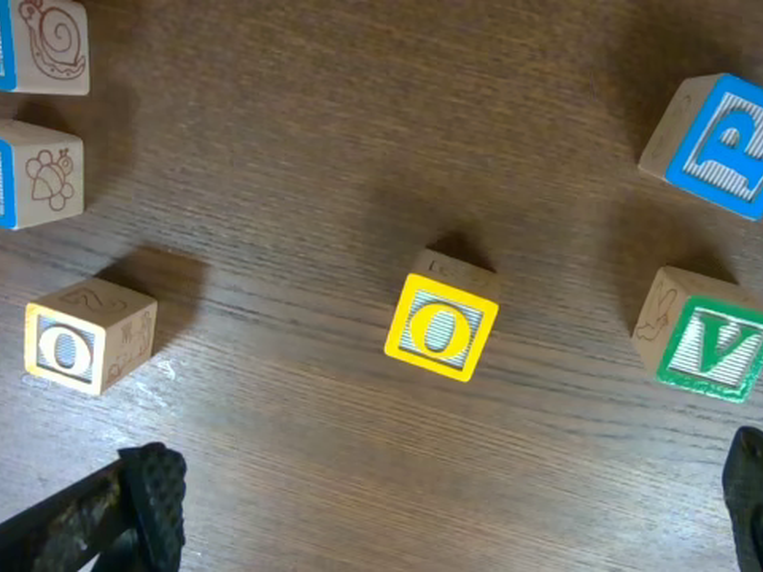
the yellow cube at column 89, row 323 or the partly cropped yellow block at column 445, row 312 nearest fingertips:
the partly cropped yellow block
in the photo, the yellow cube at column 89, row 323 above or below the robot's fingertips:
above
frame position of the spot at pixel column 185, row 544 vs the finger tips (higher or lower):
lower
